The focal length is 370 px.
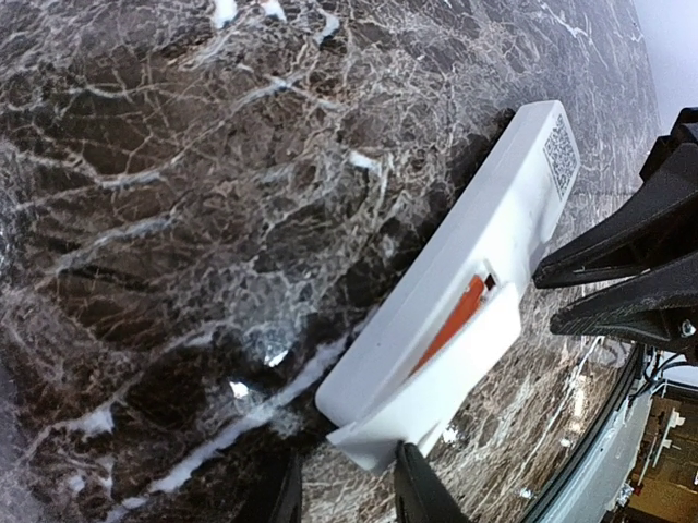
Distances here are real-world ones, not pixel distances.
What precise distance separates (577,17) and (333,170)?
0.852ft

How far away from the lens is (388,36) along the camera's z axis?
0.335ft

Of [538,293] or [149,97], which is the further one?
[538,293]

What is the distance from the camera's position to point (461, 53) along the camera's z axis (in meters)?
0.122

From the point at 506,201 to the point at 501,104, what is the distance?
0.194 ft

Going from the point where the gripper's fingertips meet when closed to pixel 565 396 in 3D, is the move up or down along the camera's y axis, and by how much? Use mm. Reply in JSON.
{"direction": "down", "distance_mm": 37}

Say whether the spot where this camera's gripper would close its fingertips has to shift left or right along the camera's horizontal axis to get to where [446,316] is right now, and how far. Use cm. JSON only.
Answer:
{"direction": "right", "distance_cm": 2.6}

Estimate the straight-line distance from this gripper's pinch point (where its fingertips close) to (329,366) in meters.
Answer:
0.027

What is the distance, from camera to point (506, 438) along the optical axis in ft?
0.556

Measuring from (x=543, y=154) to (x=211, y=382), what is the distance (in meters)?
0.130

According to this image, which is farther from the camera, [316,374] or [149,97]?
[316,374]

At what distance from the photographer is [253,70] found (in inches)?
3.17

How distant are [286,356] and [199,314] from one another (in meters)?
0.026

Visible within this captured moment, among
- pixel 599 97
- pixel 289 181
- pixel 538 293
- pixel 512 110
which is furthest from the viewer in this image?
pixel 599 97

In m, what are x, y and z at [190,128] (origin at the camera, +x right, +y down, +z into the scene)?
(-0.033, -0.030, 0.074)

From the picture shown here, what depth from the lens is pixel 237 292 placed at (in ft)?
0.277

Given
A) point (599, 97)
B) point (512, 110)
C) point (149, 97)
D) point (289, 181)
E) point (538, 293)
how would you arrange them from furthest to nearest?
1. point (599, 97)
2. point (538, 293)
3. point (512, 110)
4. point (289, 181)
5. point (149, 97)

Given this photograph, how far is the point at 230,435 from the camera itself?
8.6cm

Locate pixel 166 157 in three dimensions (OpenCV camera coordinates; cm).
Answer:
(-3.7, -2.3, 7.2)

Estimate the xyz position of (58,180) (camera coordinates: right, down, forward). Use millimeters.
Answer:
(-57, -17, 60)

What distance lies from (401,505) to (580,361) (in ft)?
0.693

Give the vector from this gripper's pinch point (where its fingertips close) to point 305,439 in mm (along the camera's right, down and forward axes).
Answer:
(-12, -3, 7)

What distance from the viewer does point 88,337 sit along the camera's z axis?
0.066 meters

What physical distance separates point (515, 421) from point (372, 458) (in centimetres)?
12.6

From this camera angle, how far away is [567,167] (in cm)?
13.2

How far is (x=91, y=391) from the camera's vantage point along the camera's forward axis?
66mm
